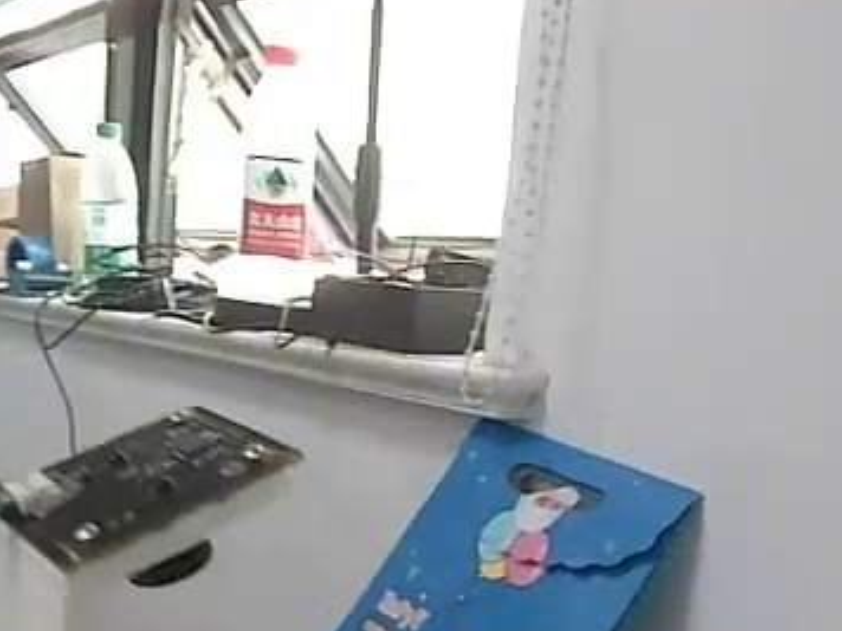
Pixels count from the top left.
Operator: If the bottle seen at (280, 121) and the windowsill seen at (481, 391) were swept leftward together in the camera's view, which of the windowsill seen at (481, 391) or the bottle seen at (280, 121) would be at the back, liable to be bumped from behind?
Robot: the windowsill
Operator: If a printer prints this photo starting from its top edge, which of the windowsill seen at (481, 391) or the bottle seen at (280, 121) gets printed first?
Robot: the bottle
Operator: Supposing the image were spun a quarter turn twice, would the bottle seen at (280, 121) lie to the right or left of the windowsill seen at (481, 391)?
Robot: right
Operator: If pixel rows were numbered from the bottom of the photo upward, which of the bottle seen at (280, 121) or the windowsill seen at (481, 391) would sit on a lower-numbered row?
Robot: the windowsill
